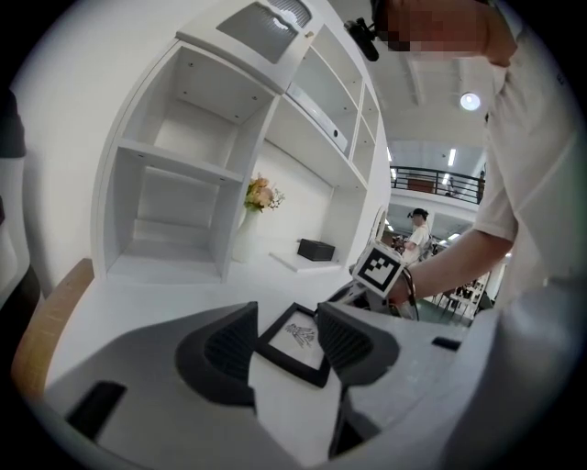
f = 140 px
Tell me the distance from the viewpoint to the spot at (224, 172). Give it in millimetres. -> Close to 252 millimetres.
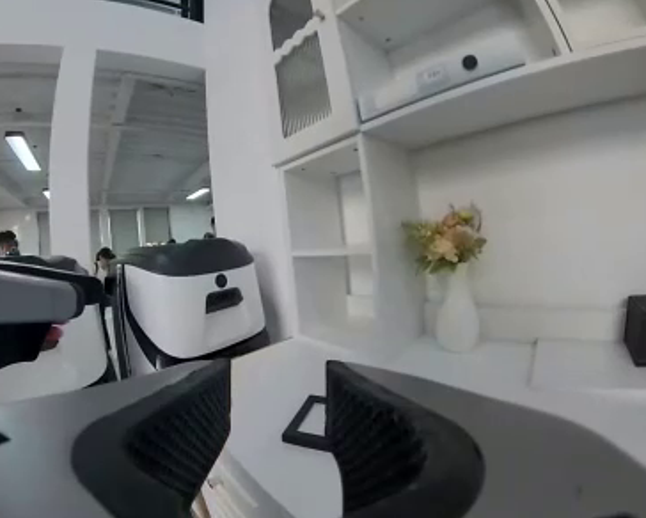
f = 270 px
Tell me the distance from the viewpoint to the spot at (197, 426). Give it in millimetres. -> Close to 77 millimetres.
